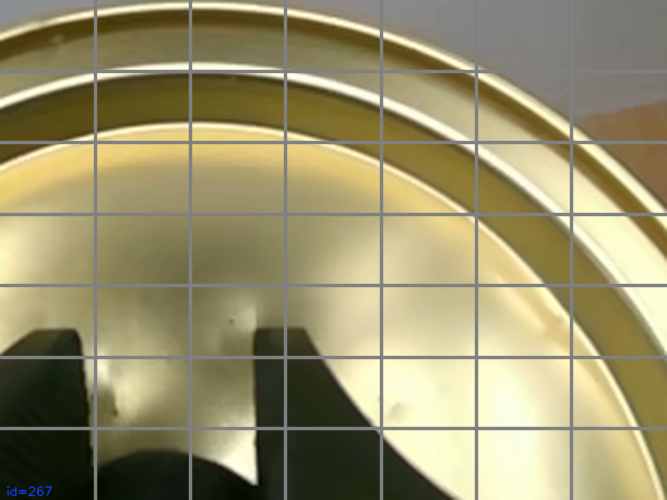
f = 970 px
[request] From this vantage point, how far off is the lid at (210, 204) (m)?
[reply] 0.155m.
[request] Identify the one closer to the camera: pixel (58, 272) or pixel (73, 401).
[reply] Pixel (73, 401).
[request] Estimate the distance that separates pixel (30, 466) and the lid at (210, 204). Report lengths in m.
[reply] 0.060m.
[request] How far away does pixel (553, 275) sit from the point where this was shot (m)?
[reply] 0.148m.
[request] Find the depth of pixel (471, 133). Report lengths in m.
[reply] 0.148m.
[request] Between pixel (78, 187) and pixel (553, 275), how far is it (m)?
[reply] 0.075m.
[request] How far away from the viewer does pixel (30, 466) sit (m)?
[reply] 0.104m.
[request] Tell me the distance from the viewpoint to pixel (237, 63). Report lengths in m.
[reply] 0.150m.
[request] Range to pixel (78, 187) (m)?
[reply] 0.155m.
